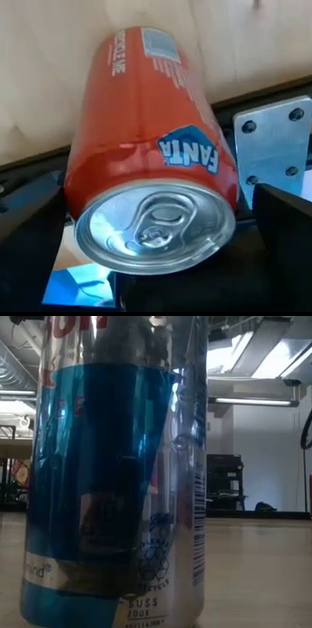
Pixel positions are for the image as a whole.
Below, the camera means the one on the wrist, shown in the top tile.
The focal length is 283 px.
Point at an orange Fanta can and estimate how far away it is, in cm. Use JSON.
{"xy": [151, 164], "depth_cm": 8.3}
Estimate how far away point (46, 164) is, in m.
0.222
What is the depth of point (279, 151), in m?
0.206
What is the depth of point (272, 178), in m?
0.224
